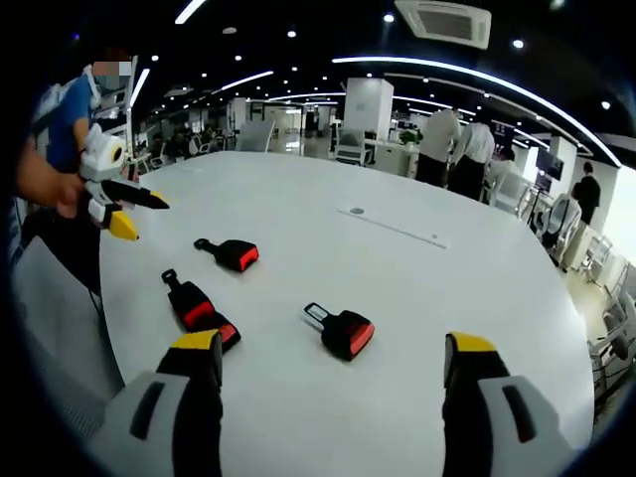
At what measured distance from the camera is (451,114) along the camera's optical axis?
176.7 cm

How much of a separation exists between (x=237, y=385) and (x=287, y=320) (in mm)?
108

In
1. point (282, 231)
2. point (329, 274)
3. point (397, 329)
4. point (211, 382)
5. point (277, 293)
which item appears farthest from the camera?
point (282, 231)

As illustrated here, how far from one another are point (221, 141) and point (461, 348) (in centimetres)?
624.5

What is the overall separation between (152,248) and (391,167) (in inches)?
127.39

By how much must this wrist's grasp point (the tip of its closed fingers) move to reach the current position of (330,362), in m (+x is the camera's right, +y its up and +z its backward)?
(0.000, -0.071, -0.081)

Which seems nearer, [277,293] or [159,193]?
[277,293]

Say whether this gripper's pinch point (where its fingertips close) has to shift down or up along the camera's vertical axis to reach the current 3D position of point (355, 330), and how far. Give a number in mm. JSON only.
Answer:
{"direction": "down", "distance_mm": 36}

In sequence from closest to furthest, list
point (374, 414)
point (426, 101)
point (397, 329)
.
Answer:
1. point (374, 414)
2. point (397, 329)
3. point (426, 101)

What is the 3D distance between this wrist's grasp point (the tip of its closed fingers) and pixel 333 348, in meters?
0.112

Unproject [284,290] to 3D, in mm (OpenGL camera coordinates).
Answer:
(-61, -70, -298)

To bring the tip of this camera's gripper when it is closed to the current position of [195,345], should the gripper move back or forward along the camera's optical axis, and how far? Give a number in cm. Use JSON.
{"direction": "back", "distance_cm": 4.4}

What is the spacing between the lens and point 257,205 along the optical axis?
0.562 meters

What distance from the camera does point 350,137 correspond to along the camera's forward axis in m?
2.931

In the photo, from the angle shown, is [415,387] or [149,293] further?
[149,293]

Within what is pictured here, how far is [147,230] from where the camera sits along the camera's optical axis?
41.4cm

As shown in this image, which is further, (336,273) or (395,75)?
(395,75)

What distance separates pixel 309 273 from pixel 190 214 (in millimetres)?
417

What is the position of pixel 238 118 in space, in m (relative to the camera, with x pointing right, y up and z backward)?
(-2.785, 3.903, -5.334)

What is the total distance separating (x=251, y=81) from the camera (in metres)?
4.962

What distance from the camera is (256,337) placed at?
226mm

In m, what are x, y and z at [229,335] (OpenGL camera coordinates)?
(-0.109, -0.104, -0.200)

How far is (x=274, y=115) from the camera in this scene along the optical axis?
5584mm

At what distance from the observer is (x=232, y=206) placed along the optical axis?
549 mm

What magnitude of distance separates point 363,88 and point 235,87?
4241 millimetres

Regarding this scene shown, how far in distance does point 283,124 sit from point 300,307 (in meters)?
6.750

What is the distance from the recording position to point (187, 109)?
14.709ft
